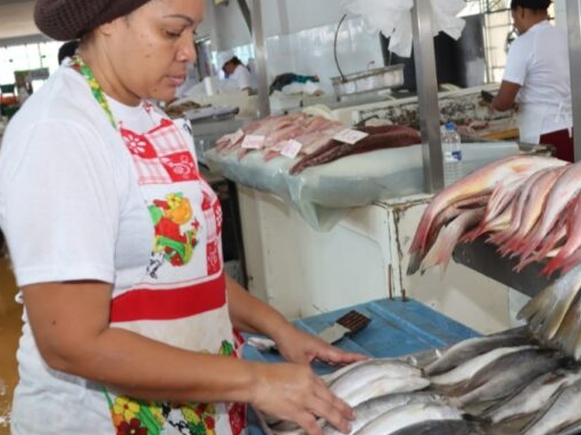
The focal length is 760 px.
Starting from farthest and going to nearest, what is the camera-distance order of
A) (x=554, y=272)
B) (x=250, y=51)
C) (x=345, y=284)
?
(x=250, y=51)
(x=345, y=284)
(x=554, y=272)

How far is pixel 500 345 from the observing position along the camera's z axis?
1.73 meters

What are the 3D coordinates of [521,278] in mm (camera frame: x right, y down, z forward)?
(470, 125, 1528)

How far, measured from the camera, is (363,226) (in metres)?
3.37

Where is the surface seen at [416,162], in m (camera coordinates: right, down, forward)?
(0.55, -0.24, 3.31)

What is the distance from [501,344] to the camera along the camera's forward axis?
1740 mm

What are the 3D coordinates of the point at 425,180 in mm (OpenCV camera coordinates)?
(585, -162, 3261)

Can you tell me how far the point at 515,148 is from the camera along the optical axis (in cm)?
361

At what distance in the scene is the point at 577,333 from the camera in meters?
1.21

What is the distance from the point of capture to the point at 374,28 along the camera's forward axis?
3.65 metres

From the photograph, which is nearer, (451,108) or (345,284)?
(345,284)

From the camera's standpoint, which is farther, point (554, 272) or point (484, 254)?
point (484, 254)

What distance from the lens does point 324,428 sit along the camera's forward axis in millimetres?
1443

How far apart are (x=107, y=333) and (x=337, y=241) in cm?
258

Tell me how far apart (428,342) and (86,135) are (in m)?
1.10

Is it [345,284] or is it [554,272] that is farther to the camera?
[345,284]

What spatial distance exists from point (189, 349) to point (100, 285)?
0.31 metres

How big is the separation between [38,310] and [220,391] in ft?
1.09

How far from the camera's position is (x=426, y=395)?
1.50 m

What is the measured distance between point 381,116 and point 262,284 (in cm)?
144

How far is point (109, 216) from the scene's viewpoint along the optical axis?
1.29 meters

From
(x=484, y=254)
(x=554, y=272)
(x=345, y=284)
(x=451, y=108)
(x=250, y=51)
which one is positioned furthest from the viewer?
(x=250, y=51)

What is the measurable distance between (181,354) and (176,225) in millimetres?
259
